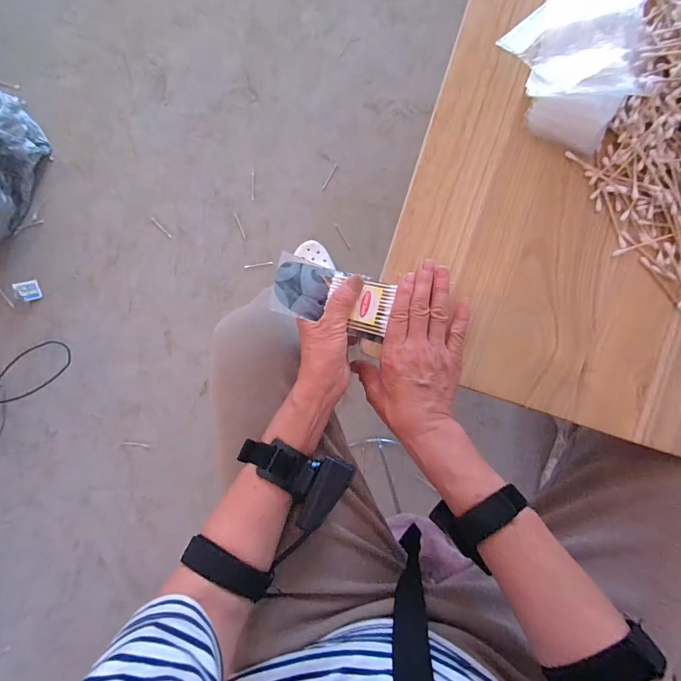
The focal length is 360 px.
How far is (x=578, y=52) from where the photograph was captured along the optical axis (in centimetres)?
36.2

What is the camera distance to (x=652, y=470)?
39.7cm

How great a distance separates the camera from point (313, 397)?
1.166 feet

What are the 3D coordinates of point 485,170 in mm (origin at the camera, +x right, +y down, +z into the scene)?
(155, -184, 395)

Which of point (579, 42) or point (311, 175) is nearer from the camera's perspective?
point (579, 42)

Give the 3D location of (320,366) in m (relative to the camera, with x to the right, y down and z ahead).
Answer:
(-0.020, 0.025, 0.360)

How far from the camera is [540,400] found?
1.269ft

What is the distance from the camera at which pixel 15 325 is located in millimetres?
888

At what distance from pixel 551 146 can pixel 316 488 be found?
1.399 ft

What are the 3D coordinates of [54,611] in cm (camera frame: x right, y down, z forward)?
(-72.0, 67.8, 89.2)

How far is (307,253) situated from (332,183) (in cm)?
20.9

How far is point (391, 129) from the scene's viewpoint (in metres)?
0.91

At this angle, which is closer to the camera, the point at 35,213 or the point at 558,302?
the point at 558,302

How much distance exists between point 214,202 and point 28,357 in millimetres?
611

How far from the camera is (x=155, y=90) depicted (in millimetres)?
922

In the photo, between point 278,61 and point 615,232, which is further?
point 278,61

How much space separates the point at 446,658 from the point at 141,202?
1.06m

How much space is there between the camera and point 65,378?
887mm

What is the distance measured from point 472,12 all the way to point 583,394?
428 millimetres

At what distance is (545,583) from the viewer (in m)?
0.27

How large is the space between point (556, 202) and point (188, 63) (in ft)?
3.33
